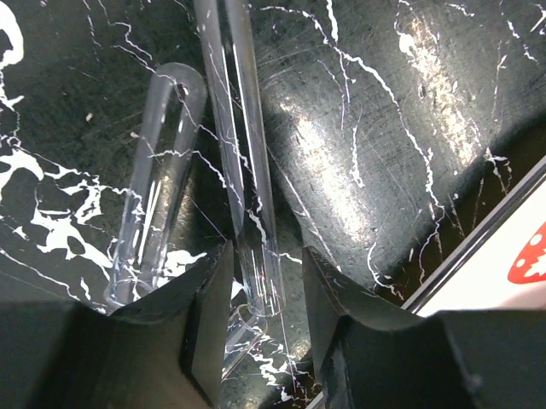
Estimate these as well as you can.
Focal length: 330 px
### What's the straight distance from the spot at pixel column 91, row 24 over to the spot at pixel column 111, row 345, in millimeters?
roughly 122 millimeters

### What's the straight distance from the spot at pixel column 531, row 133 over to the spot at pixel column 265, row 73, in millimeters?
roughly 123 millimeters

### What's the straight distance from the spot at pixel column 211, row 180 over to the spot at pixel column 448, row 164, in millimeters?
roughly 107 millimeters

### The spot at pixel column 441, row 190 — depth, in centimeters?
Around 15.5 centimeters.

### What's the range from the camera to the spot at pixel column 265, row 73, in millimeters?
Depth: 129 millimeters.

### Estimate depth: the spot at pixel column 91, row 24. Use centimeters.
Roughly 11.7 centimeters.

